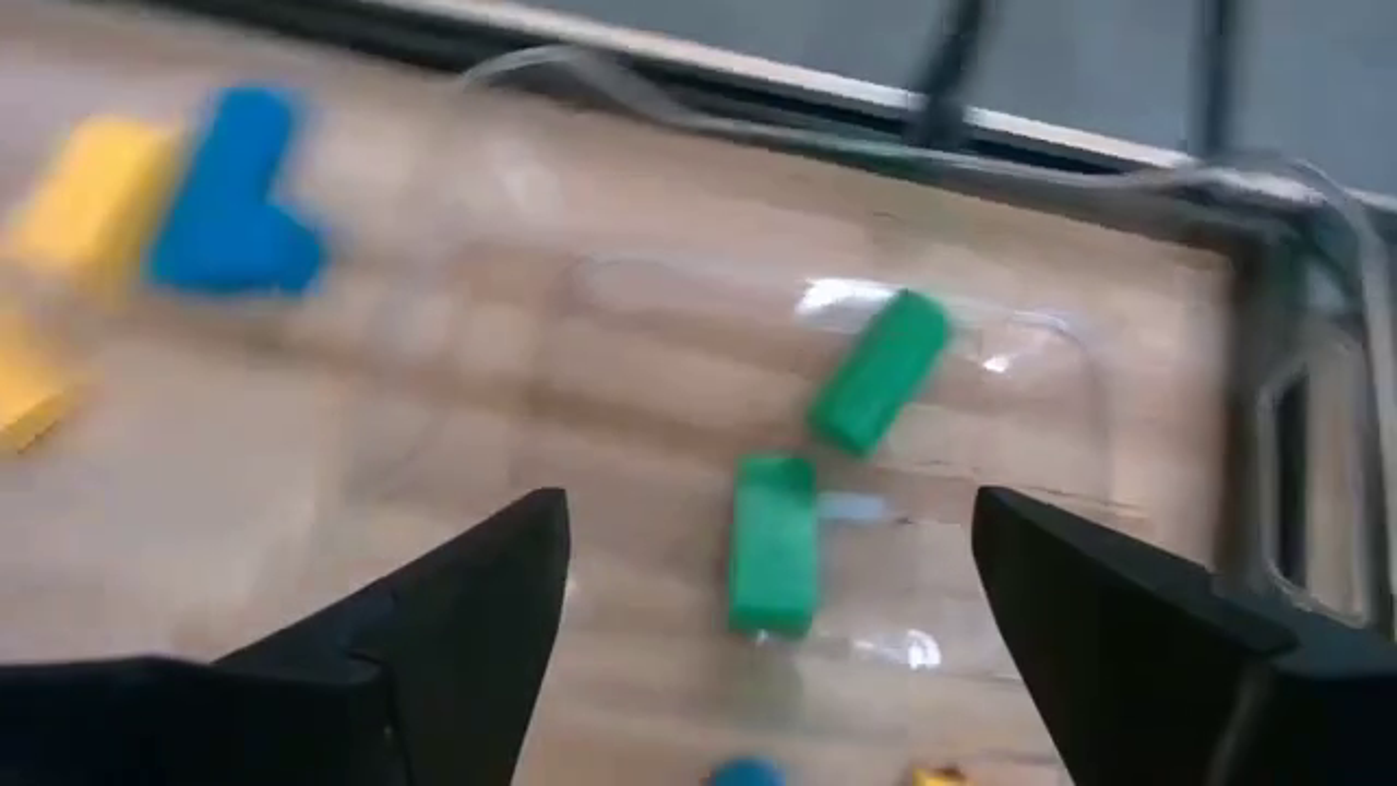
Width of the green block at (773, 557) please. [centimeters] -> Something like 3.0 centimeters.
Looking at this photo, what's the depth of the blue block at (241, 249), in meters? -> The camera is 0.262 meters from the blue block at (241, 249).
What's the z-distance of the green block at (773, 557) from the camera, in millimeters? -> Around 251 millimeters.
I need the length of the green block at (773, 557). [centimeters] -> Probably 6.4 centimeters.
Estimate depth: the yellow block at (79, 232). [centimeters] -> The depth is 26.2 centimeters.
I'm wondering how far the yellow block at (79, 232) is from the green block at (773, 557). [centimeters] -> They're about 28.4 centimeters apart.
